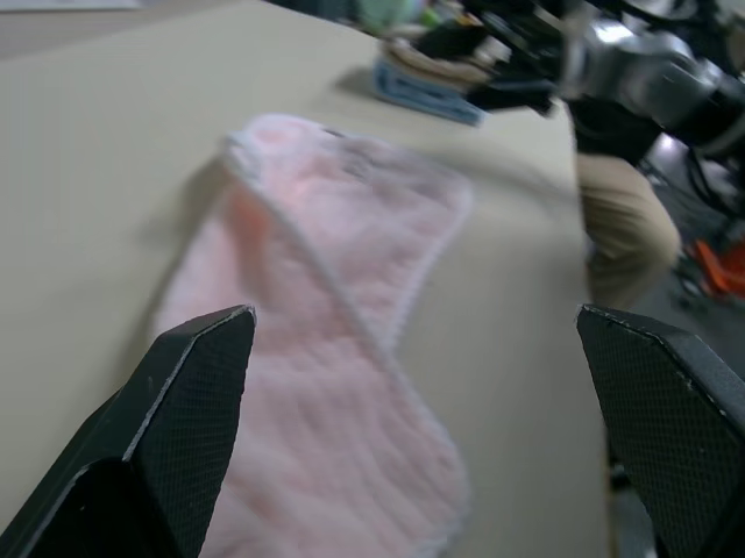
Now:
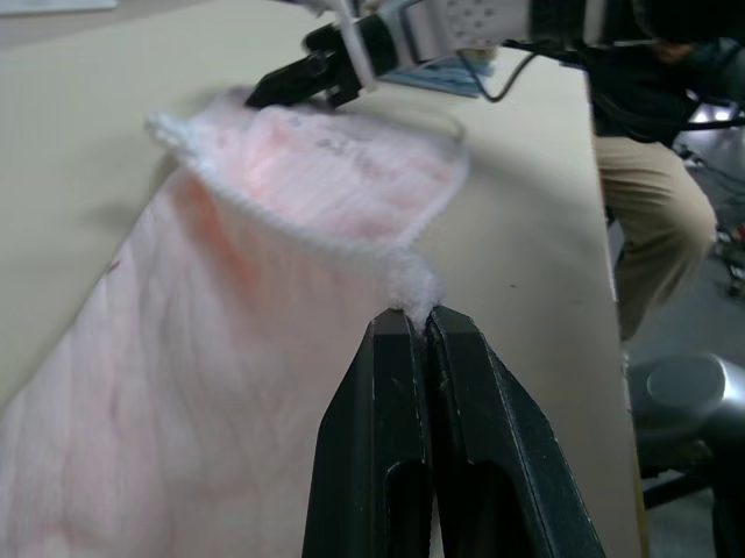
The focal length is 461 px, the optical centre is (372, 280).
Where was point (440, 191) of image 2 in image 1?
[451, 220]
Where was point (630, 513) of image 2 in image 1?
[604, 492]
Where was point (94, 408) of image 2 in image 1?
hidden
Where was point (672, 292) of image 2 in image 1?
[634, 304]
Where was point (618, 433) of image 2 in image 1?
[596, 432]
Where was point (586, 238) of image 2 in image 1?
[572, 268]
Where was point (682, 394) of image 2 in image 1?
hidden
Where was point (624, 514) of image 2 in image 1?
[599, 493]
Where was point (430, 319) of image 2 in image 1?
on the gripper
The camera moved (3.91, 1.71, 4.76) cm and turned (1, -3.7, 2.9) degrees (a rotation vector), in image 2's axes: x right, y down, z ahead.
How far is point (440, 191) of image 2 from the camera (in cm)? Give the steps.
Match in image 1: (451, 220)
Lens distortion: small
Corrected for the turn = (451, 220) rotated by (-1, 3.7, -2.9) degrees = (479, 223)
Disparity in x = 479 - 440 = 39 px
Pixels from centre = 479 - 372 = 107 px
Depth = (focal length · move right - pixels from centre · move ahead) / disparity = (461 · 3.91 - 107 · 4.76) / 39 = (1802.51 - 509.32) / 39 = 1293.19 / 39 = 33.2 cm
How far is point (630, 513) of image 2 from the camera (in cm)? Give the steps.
Match in image 1: (604, 492)
Lens distortion: small
Corrected for the turn = (604, 492) rotated by (-1, 3.7, -2.9) degrees = (656, 496)
Disparity in x = 656 - 630 = 26 px
Pixels from centre = 656 - 372 = 284 px
Depth = (focal length · move right - pixels from centre · move ahead) / disparity = (461 · 3.91 - 284 · 4.76) / 26 = (1802.51 - 1351.84) / 26 = 450.67 / 26 = 17.3 cm
